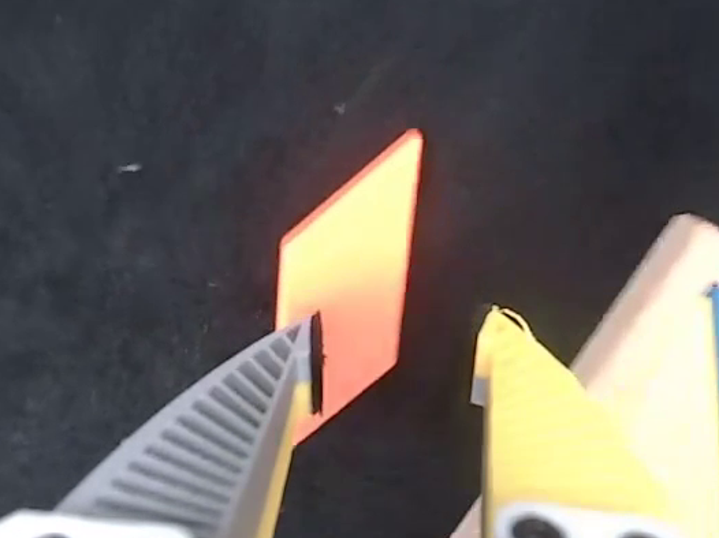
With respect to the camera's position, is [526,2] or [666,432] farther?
[666,432]

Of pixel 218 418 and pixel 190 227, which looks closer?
pixel 218 418

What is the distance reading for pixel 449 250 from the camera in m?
0.129

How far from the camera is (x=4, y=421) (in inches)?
4.94

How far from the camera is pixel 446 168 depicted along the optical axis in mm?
124

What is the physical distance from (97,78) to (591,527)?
4.07 inches

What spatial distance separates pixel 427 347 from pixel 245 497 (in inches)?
2.35

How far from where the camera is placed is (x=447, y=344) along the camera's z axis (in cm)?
13.5

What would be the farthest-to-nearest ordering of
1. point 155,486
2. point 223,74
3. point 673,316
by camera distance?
point 673,316, point 223,74, point 155,486

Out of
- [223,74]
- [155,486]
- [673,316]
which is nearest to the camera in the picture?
[155,486]

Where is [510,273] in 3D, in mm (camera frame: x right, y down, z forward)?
(32, 1, 133)

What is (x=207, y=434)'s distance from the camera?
93 mm

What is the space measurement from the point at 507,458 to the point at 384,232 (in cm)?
5.1

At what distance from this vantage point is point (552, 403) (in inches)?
3.98

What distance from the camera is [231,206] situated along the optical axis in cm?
11.9

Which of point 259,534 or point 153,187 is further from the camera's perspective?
point 153,187

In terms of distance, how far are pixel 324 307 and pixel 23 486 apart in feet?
0.240

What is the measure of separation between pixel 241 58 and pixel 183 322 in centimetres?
5.3

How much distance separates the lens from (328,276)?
124 mm

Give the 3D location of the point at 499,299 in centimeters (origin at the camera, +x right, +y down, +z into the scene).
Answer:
(3.0, 0.7, 13.5)

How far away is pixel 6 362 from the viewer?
0.399 ft

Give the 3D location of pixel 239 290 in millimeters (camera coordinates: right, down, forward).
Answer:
(-24, 4, 124)

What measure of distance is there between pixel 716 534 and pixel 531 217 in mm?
94
